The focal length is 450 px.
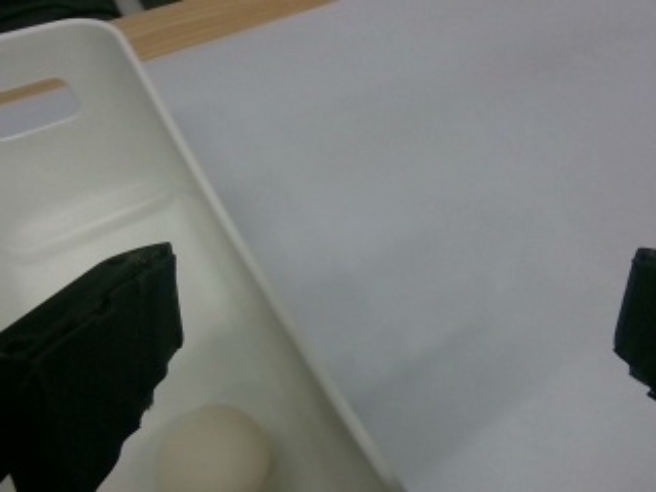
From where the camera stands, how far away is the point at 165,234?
0.247m

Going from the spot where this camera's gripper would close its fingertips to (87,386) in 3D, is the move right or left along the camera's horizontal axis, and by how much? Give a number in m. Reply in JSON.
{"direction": "left", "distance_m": 0.050}

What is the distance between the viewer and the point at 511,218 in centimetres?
25.6

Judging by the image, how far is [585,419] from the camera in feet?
0.642

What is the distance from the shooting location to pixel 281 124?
0.973 feet

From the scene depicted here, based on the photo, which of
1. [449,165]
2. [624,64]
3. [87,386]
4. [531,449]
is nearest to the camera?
[87,386]

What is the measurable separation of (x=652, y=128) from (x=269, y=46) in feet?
0.939

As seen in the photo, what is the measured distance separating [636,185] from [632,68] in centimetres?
12.7

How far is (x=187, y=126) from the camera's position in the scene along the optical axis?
0.295 m

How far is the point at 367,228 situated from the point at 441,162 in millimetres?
71

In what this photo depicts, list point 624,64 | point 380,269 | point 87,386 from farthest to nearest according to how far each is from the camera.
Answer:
1. point 624,64
2. point 380,269
3. point 87,386

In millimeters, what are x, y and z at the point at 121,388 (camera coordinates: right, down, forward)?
(-32, 22, 71)

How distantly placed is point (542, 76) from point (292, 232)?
233 millimetres

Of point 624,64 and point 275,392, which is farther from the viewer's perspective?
point 624,64

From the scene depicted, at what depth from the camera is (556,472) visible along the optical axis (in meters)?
0.184

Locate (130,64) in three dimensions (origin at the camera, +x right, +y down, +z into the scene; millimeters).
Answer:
(-79, -73, 183)

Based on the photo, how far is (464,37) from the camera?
35.2cm

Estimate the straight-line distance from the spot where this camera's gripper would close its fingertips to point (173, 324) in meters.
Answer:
0.054

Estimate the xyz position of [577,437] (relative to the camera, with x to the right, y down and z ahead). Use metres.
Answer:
(0.112, 0.086, 0.191)

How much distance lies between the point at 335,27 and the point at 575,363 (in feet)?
0.978

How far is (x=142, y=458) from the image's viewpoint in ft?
0.620

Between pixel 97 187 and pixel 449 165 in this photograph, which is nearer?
pixel 97 187

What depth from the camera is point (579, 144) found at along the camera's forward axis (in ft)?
0.949

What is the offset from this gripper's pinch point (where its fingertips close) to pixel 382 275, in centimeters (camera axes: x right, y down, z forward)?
(1.2, 0.8, 12.3)

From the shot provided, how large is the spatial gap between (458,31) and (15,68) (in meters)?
0.305

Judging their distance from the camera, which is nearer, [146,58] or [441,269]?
[441,269]

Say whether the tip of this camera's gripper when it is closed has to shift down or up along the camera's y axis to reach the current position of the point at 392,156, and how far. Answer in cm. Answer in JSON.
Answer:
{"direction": "up", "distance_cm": 6.4}
